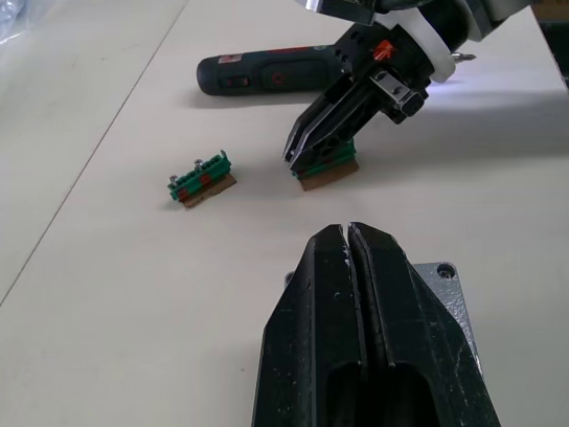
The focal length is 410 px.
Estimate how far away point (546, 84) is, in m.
0.33
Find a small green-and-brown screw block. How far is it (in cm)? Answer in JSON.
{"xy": [324, 166], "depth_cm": 30.0}
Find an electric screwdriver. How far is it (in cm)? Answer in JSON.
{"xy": [283, 70], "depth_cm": 34.2}
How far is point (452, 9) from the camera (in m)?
0.25
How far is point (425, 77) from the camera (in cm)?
25.5
